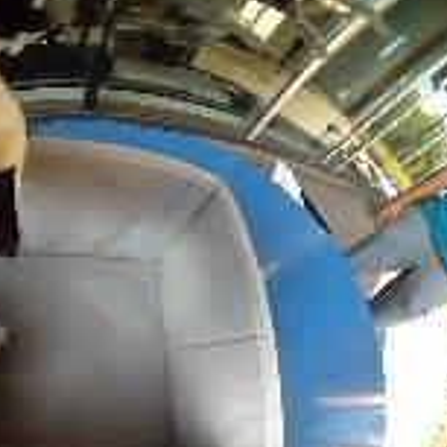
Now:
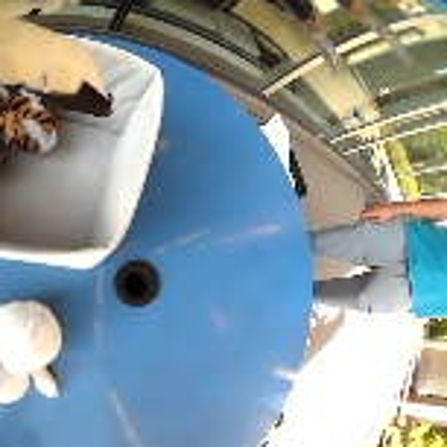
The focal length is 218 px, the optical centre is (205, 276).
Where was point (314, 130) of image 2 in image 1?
[301, 158]
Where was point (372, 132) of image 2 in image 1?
[353, 143]
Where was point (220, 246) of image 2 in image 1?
[301, 351]
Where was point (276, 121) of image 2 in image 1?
[279, 165]
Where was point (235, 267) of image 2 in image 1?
[319, 365]
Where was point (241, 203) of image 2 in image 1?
[304, 288]
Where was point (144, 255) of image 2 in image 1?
hidden
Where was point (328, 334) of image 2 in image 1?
[378, 355]
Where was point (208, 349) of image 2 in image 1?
out of view
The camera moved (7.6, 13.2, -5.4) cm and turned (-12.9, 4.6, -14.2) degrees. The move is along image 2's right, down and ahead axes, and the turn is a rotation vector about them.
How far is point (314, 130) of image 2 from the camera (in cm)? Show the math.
In image 1: (301, 158)
Lens distortion: too large to triangulate
Estimated depth ≈ 176.8 cm
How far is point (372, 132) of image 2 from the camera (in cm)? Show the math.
In image 1: (353, 143)
Lens distortion: too large to triangulate
Estimated depth ≈ 247.9 cm
